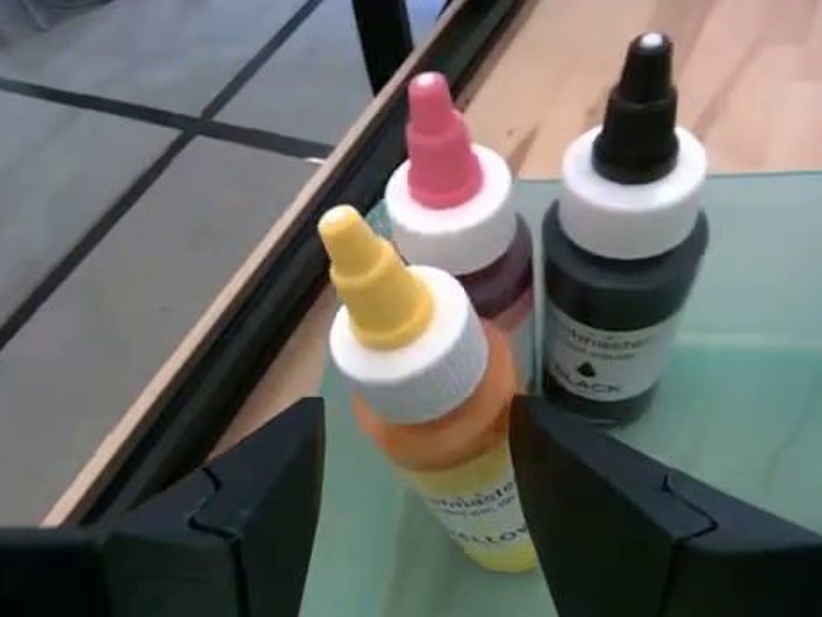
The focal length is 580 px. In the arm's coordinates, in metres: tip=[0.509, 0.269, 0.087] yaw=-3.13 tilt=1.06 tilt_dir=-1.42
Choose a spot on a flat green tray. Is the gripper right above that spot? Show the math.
Flat green tray: at (790, 442)
Going straight down, the gripper lands at: (421, 424)
Offset right in the image ≈ 0.093 m
Offset up in the image ≈ 0.021 m (measured parallel to the ground, though from here the point appears below the landing spot)
Image right, in the arm's axes = (cos(yaw), sin(yaw)) = (cos(-3.13), sin(-3.13)) = (-1.000, -0.012)
Image up, in the arm's axes = (-sin(yaw), cos(yaw)) = (0.012, -1.000)
Move = offset right × image right + offset up × image up = 0.093 × (-1.000, -0.012) + 0.021 × (0.012, -1.000) = (-0.093, -0.022) m
Goal = tip + move = (0.509, 0.269) + (-0.093, -0.022) = (0.416, 0.247) m
Distance to move = √((-0.093)² + (-0.022)²) = 0.096 m
Lined up (within 0.02 m)? 0.096 ≥ 0.02, so no
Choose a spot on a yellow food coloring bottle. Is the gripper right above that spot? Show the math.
Yellow food coloring bottle: at (438, 408)
Going straight down, the gripper lands at: (421, 424)
Offset right in the image ≈ 0.004 m
Offset up in the image ≈ -0.003 m
Image right, in the arm's axes = (cos(yaw), sin(yaw)) = (cos(-3.13), sin(-3.13)) = (-1.000, -0.012)
Image up, in the arm's axes = (-sin(yaw), cos(yaw)) = (0.012, -1.000)
Move = offset right × image right + offset up × image up = 0.004 × (-1.000, -0.012) + (-0.003) × (0.012, -1.000) = (-0.004, 0.003) m
Goal = tip + move = (0.509, 0.269) + (-0.004, 0.003) = (0.505, 0.272) m
Distance to move = √((-0.004)² + 0.003²) = 0.005 m
Lined up (within 0.02 m)? 0.005 < 0.02, so yes
